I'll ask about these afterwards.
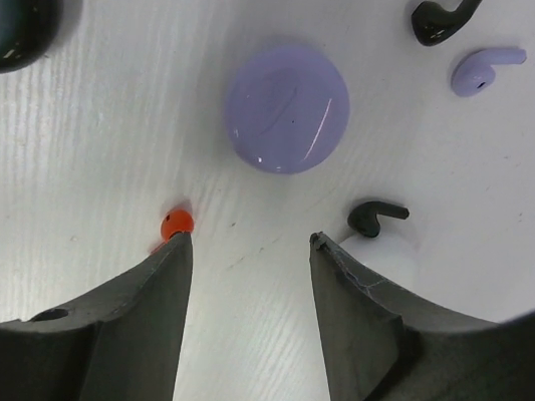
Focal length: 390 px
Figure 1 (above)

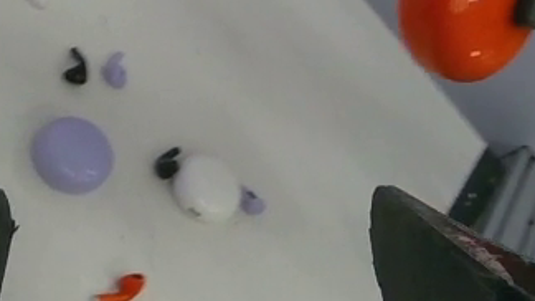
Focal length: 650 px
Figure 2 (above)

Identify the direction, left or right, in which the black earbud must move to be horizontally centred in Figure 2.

right

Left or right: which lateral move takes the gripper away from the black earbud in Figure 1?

left

